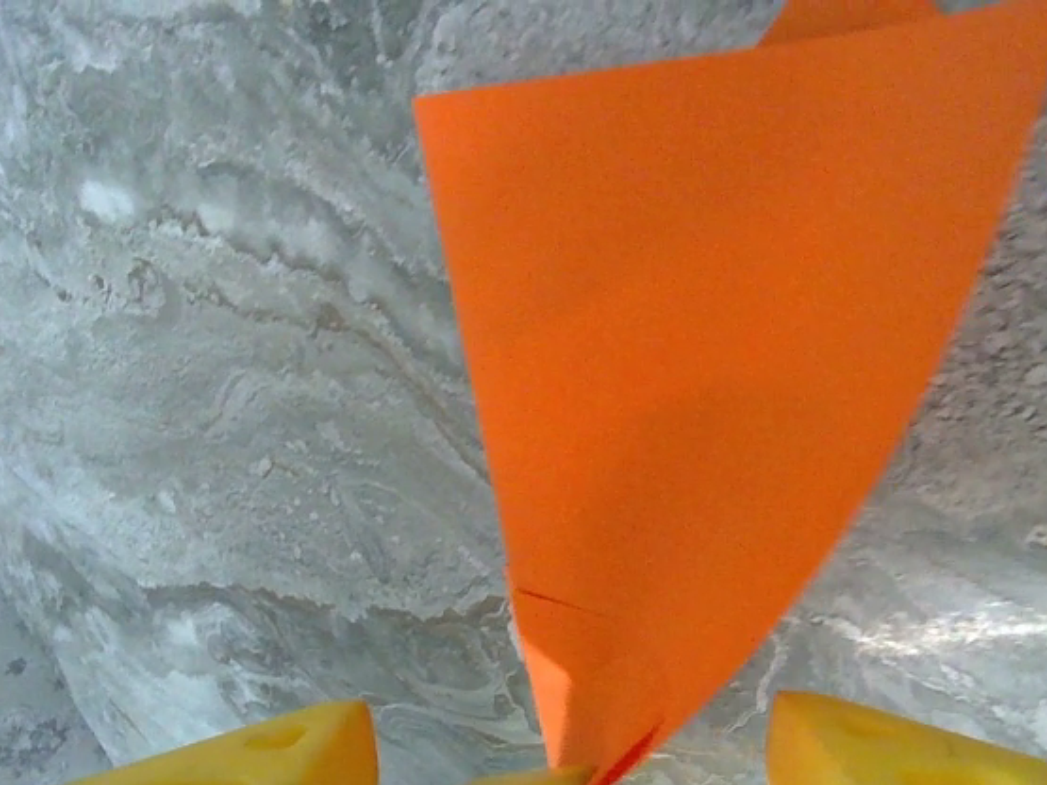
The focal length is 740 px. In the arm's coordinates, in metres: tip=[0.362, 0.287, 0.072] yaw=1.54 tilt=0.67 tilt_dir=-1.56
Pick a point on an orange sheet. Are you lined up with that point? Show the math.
Orange sheet: pixel (715, 255)
Going straight down, the gripper lands at: (750, 550)
Offset right in the image ≈ -0.010 m
Offset up in the image ≈ 0.051 m
Image right, in the arm's axes = (cos(yaw), sin(yaw)) = (cos(1.54), sin(1.54)) = (0.031, 1.000)
Image up, in the arm's axes = (-sin(yaw), cos(yaw)) = (-1.000, 0.031)
Move = offset right × image right + offset up × image up = -0.010 × (0.031, 1.000) + 0.051 × (-1.000, 0.031) = (-0.051, -0.008) m
Target = tip + move = (0.362, 0.287) + (-0.051, -0.008) = (0.311, 0.279) m
Length of the move = √((-0.051)² + (-0.008)²) = 0.052 m
Lined up (within 0.02 m)? 0.052 ≥ 0.02, so no
